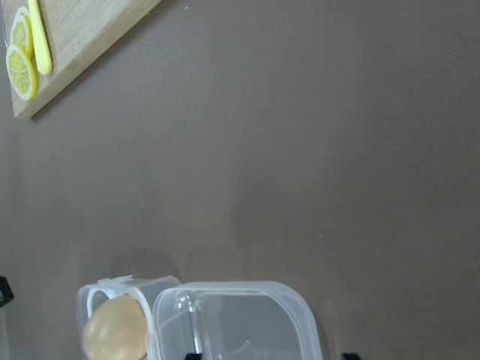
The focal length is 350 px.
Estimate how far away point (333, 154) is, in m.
0.165
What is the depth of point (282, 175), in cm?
18.5
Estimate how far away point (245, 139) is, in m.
0.201
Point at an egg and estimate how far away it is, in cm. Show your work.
Pixel: (115, 329)
Opposite edges: (85, 327), (146, 327)
Span in pixels = 146 - 85 = 61 px
Actual span ≈ 3.8 cm
Distance from the camera = focal length · actual span / span in pixels = 350 · 3.8 / 61 = 21.8 cm
